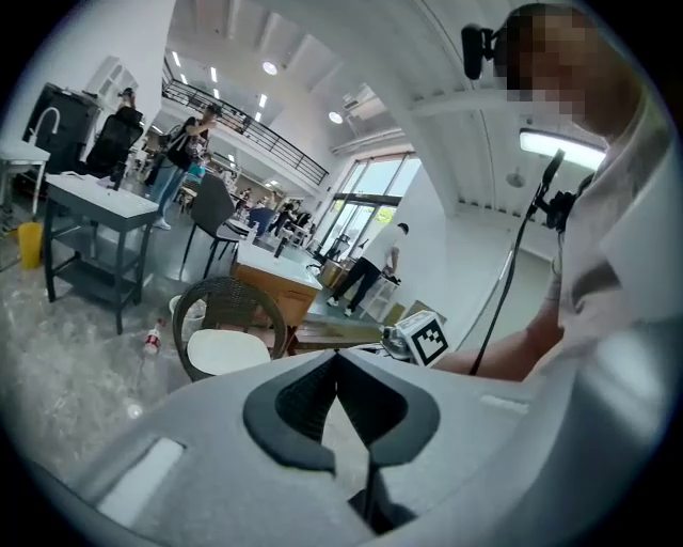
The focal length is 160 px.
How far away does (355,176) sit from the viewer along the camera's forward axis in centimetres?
563.3

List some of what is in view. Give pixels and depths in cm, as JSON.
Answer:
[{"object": "cushion", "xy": [226, 349], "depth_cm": 64.2}, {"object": "chair", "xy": [231, 297], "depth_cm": 76.6}]

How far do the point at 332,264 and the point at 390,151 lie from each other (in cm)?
450.3

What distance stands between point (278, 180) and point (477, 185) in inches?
272.51

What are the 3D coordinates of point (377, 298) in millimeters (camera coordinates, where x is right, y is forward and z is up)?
(617, 2548, -434)

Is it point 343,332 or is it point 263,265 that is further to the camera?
point 343,332

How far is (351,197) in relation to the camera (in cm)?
533.0

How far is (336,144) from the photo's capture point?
6033 millimetres

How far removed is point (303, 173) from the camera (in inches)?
246.16

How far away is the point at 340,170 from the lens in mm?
6018

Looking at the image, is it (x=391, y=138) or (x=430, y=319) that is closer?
(x=430, y=319)

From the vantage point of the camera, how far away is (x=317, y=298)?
2.396 metres

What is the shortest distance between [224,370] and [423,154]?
2701 millimetres

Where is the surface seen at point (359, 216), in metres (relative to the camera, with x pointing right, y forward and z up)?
(0.620, 4.830, 1.728)

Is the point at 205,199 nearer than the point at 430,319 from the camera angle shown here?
No

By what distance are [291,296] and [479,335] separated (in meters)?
2.689

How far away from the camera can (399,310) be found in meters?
2.789

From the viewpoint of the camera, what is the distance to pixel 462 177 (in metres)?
1.840
